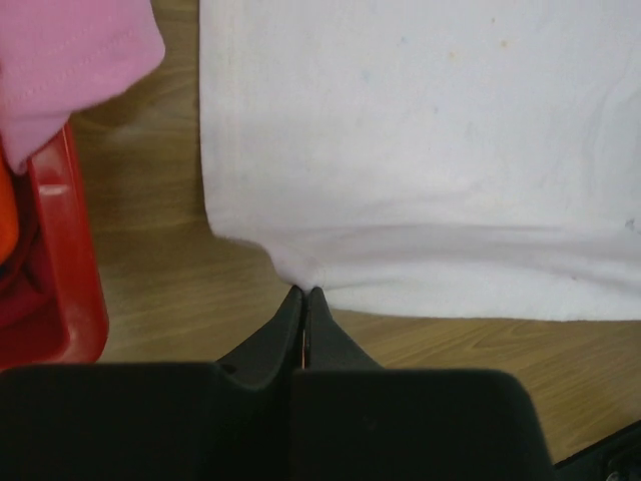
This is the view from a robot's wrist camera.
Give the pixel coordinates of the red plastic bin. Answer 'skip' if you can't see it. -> <60, 301>
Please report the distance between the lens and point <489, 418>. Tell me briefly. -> 0.030 m from the camera.
